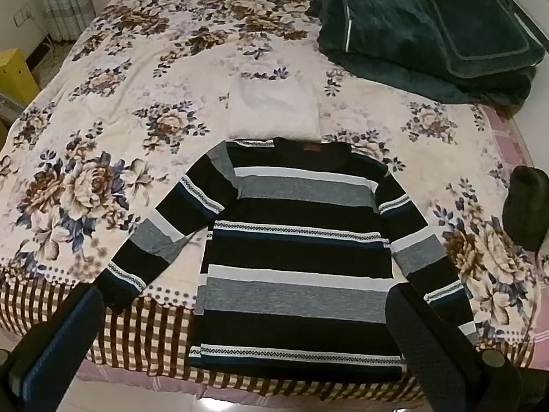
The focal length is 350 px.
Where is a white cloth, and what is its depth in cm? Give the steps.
Position in the image: (263, 108)
Endpoints: (228, 105), (318, 109)
Size in pixels = √((318 - 228)² + (109 - 105)²) = 90 px
Real size ≈ 25.4 cm
Depth = focal length · real size / size in pixels = 350 · 25.4 / 90 = 98.8 cm
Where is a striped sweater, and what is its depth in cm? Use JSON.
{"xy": [303, 223], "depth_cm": 79.2}
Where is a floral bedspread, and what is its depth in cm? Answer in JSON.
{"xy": [135, 103], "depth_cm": 101.6}
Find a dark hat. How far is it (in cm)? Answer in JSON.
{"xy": [530, 210], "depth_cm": 73.7}
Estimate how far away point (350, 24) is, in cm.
103.0
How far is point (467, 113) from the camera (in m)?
1.008
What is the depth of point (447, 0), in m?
0.964
